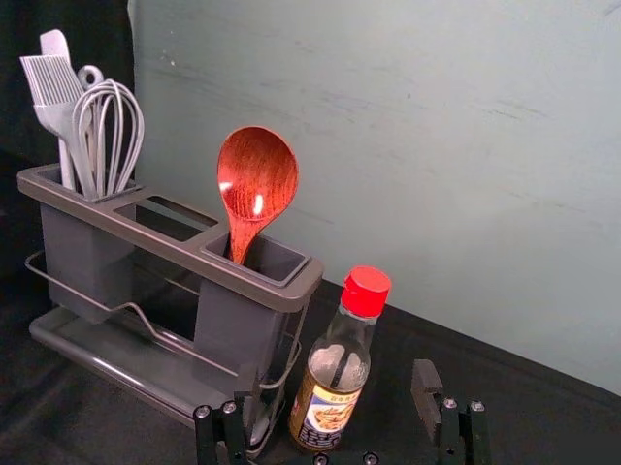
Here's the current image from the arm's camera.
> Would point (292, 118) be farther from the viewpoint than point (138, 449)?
Yes.
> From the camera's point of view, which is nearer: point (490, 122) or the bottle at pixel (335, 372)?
The bottle at pixel (335, 372).
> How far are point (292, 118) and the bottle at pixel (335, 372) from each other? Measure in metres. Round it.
0.63 m.
